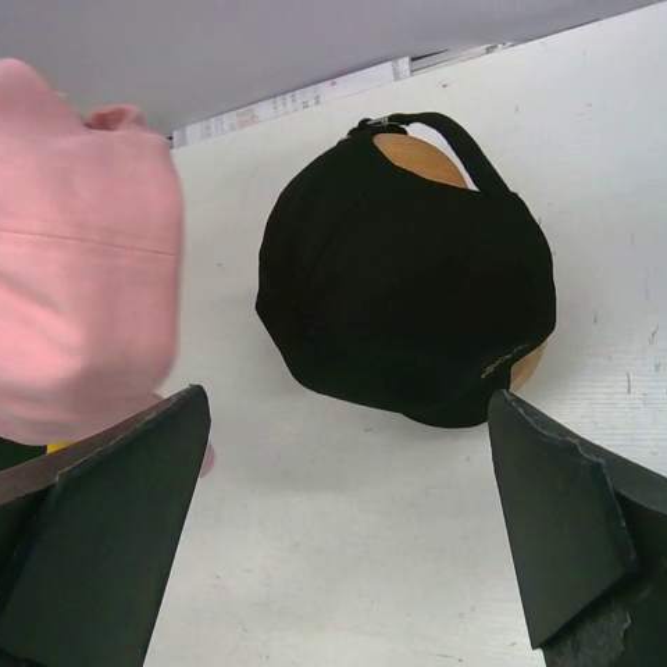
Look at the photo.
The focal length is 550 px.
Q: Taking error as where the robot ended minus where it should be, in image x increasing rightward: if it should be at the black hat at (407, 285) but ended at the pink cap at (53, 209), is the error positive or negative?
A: negative
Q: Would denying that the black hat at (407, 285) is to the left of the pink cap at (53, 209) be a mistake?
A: no
